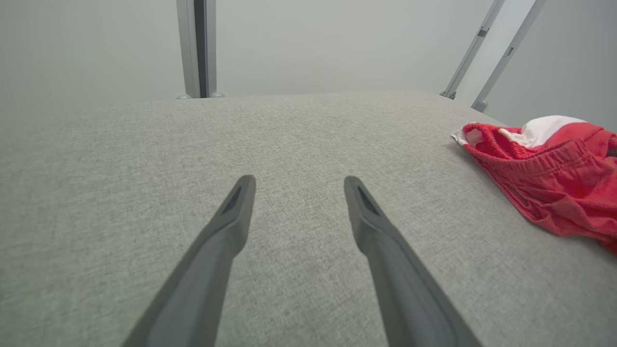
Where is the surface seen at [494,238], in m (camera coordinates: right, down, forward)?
(0.132, 0.052, 0.162)

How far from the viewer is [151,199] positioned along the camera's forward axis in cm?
13.7

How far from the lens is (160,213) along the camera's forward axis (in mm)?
131

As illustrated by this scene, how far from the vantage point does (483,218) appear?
176 millimetres

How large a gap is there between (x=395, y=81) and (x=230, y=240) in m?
0.915

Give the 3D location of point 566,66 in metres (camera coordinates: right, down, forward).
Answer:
(1.015, -0.387, 0.863)

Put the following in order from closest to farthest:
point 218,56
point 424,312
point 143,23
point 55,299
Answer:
point 424,312 → point 55,299 → point 143,23 → point 218,56

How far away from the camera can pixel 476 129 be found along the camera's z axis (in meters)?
0.243

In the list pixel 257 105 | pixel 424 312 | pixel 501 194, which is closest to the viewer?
pixel 424 312

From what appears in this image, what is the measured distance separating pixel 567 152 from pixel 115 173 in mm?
321

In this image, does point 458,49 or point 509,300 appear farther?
point 458,49

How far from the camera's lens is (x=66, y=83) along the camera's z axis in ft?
1.340

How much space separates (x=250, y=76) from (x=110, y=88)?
0.952ft

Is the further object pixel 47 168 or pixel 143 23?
pixel 143 23

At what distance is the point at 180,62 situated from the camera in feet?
1.601

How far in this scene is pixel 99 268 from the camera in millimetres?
102

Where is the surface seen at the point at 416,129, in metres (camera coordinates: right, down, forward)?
(0.132, -0.043, 0.284)

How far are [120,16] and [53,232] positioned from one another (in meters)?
0.456

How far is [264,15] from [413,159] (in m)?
0.478

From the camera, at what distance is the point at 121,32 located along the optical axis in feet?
1.341

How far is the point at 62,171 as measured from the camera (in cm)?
14.3

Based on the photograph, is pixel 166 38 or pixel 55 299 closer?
pixel 55 299

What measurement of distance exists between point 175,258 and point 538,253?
0.235 metres
